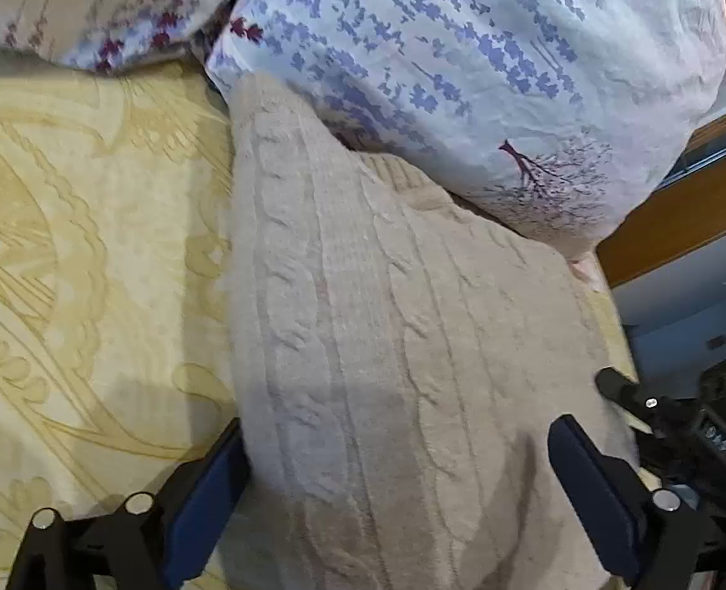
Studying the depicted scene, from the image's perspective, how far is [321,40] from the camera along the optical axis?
13.9 centimetres

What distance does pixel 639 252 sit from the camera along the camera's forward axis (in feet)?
4.342

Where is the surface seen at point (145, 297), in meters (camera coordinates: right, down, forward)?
(-0.070, 0.000, 0.110)

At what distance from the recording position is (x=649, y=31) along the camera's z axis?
0.153 meters

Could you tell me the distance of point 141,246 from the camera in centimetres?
11.4

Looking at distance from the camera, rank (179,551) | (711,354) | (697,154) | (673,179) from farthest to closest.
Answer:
(711,354) → (673,179) → (697,154) → (179,551)

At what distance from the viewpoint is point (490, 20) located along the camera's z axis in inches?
5.67

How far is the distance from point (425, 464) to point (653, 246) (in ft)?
5.537

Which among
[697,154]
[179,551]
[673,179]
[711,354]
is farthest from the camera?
[711,354]

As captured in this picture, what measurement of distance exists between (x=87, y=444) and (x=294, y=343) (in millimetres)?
67

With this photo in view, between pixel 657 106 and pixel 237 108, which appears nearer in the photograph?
pixel 237 108

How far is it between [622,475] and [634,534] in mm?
19

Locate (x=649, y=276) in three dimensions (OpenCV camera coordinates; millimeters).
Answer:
(1241, -103, 1360)

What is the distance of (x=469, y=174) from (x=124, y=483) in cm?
22.0

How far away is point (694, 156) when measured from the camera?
106.3 centimetres

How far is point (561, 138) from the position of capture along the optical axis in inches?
7.91

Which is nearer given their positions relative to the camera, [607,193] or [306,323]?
[306,323]

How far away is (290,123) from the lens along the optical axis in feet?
0.422

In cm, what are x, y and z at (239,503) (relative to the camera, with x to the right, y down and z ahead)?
(-3.9, 6.2, 10.2)

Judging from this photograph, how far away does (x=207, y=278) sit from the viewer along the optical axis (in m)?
0.127

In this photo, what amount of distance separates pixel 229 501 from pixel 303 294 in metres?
0.060

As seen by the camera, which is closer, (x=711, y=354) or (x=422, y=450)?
(x=422, y=450)

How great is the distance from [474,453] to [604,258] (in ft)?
5.572
